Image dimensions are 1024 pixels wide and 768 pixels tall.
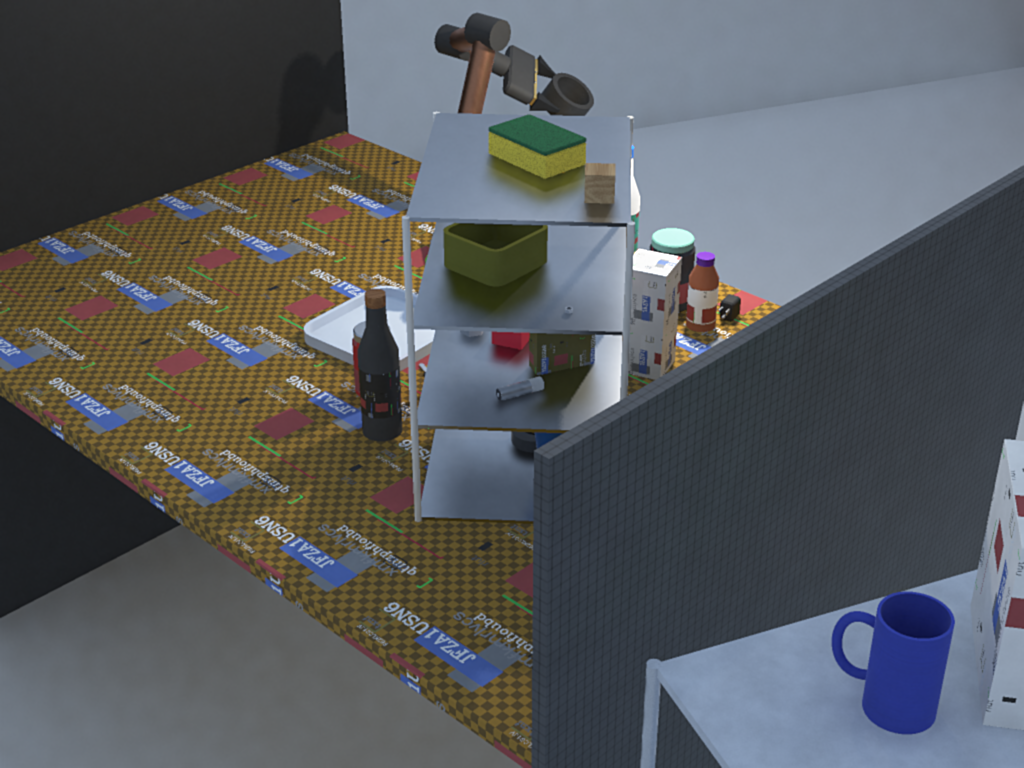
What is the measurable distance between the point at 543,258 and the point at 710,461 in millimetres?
480

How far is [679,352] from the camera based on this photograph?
95.16 inches

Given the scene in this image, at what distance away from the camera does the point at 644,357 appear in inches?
91.77

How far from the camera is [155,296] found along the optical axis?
2.585 metres

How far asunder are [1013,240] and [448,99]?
3.180 m

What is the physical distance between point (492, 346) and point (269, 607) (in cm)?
117.6

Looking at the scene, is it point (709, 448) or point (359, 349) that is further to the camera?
point (359, 349)

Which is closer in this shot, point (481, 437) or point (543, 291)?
point (543, 291)

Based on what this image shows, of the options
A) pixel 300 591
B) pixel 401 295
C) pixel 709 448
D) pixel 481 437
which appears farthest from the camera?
pixel 401 295

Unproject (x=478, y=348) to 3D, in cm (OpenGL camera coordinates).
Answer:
(-4.8, 5.1, -212.0)

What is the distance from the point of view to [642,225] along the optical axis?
4641 mm

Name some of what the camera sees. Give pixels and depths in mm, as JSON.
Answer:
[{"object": "sponge", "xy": [537, 146], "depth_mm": 1885}, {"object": "bottle", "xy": [703, 294], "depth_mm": 2438}]

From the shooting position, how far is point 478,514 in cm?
203.0

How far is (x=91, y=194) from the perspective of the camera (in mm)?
2829

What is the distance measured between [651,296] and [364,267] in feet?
2.079

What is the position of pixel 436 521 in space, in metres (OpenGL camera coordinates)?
(-0.103, -0.187, -2.025)

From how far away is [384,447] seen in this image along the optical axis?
2.181 m

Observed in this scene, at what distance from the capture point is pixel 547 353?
2043 millimetres
